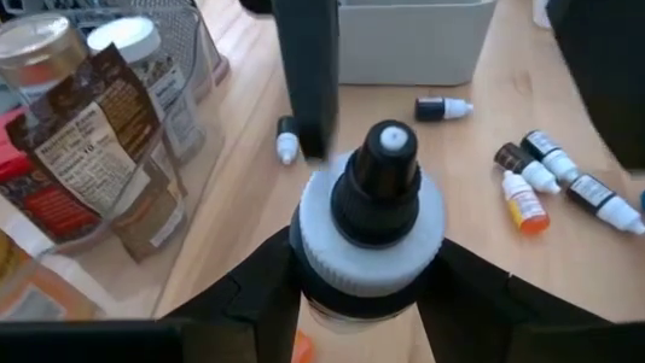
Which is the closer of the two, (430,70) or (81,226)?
(81,226)

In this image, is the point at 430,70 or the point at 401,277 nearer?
the point at 401,277

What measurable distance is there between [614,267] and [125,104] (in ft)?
0.994

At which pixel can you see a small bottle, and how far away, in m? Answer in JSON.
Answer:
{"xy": [523, 203], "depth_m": 0.250}

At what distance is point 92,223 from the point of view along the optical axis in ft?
0.818

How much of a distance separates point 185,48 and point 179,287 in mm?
177

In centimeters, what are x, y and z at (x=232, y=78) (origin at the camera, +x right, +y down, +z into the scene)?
(-9.6, -10.9, 41.6)

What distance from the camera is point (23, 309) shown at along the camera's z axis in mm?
190

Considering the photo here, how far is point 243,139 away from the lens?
347 mm

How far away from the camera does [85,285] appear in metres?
0.251

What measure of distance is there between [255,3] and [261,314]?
8.7 centimetres

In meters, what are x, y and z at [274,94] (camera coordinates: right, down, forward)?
(-0.048, -0.087, 0.389)

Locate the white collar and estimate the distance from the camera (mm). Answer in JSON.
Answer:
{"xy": [319, 243], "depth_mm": 79}

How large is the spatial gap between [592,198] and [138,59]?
0.310 meters

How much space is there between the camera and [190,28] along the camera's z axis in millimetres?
290

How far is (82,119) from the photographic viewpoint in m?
0.200

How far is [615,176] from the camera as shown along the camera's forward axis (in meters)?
0.278

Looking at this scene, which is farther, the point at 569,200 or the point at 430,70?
the point at 430,70

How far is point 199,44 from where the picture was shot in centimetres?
28.1
